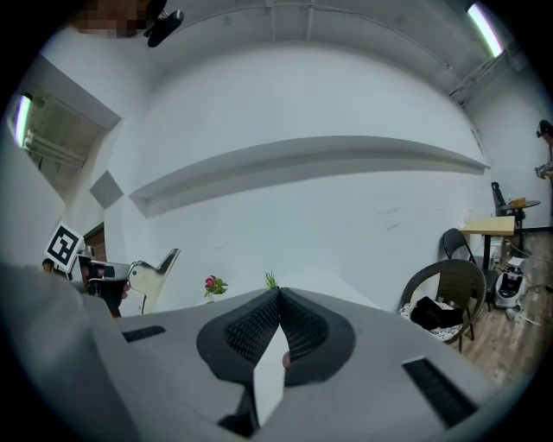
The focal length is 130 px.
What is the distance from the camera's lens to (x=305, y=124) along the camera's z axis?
1.855 ft

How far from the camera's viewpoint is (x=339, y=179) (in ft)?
2.313

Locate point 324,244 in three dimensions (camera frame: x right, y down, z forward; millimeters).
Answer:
(243, 122, 682)

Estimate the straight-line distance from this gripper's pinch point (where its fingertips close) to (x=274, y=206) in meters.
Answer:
0.610

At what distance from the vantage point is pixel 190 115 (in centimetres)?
59.7

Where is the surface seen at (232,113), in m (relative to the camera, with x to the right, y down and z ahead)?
(-0.268, -0.613, 0.584)

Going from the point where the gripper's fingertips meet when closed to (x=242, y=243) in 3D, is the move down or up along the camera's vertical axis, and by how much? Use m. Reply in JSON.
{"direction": "down", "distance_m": 0.060}

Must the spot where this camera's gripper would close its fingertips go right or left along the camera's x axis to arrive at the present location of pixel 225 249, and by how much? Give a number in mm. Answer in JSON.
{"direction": "left", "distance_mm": 293}

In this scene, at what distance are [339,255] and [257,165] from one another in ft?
2.274

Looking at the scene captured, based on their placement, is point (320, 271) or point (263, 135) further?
point (320, 271)

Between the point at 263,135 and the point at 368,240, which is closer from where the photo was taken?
the point at 263,135

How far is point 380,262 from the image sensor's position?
667 mm

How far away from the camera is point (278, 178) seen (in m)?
0.711

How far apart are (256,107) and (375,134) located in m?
0.688

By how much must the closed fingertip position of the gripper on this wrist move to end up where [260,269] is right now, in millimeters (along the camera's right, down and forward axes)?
(-97, 205, 574)

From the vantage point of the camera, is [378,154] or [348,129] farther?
[378,154]

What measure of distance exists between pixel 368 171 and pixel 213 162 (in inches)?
36.01

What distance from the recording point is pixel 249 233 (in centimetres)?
69.4

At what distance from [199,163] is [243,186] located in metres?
0.266

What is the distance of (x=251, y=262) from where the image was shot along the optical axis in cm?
68.4

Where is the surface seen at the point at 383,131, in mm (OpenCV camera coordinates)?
(613, -539, 557)

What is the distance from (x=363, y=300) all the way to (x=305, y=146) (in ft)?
2.500

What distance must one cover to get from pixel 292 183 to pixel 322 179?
176 millimetres

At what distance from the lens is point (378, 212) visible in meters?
0.686

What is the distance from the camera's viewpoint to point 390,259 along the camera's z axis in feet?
2.186
